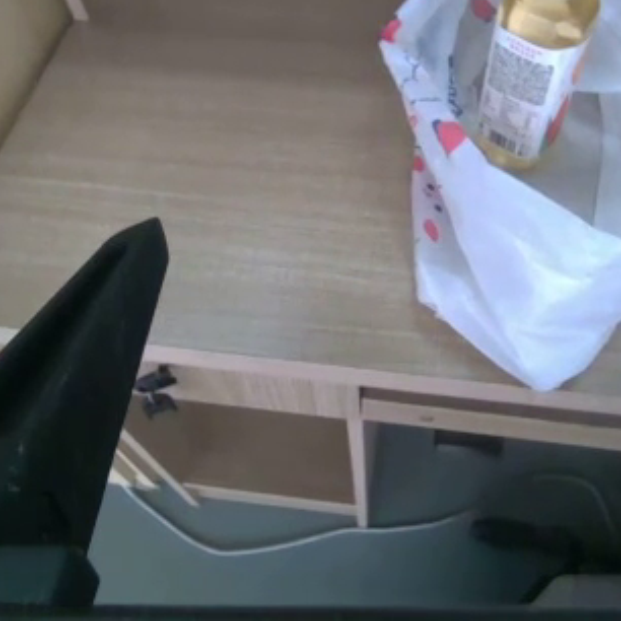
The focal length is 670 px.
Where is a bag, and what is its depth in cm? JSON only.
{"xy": [548, 248], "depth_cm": 35.2}
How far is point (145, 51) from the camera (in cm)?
58.3
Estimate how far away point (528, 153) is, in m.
0.495
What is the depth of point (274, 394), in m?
0.525
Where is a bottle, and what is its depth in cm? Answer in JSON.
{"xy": [548, 11], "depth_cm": 40.7}
